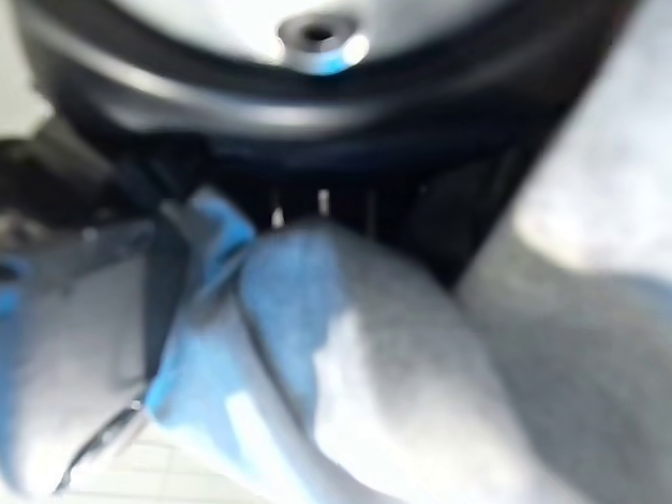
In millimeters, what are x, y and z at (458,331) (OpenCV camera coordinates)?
(28, 19, 74)

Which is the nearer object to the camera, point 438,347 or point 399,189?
point 438,347

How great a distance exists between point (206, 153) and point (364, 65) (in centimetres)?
4.1

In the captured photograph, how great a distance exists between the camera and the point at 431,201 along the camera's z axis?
9.4cm

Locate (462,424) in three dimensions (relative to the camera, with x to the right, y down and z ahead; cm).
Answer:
(2.4, 3.3, 6.1)

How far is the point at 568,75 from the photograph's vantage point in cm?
7.7

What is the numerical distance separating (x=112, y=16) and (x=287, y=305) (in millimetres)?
70

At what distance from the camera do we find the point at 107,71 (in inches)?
2.65

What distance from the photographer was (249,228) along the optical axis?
88 millimetres

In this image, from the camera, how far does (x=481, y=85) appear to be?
77 mm

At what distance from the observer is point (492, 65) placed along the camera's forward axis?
0.075 meters

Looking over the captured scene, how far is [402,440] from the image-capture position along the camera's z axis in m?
0.059

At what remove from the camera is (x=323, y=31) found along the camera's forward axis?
70 millimetres

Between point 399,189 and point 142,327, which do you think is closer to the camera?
point 142,327

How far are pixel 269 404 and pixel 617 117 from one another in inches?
3.74

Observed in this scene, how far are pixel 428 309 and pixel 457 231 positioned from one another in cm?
2.8

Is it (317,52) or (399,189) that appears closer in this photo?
(317,52)

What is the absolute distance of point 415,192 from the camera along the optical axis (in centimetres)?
9.6

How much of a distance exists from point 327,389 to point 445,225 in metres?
0.056

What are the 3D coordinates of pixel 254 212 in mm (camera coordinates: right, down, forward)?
(-23, -11, 92)

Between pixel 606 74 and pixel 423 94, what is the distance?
1.50 inches
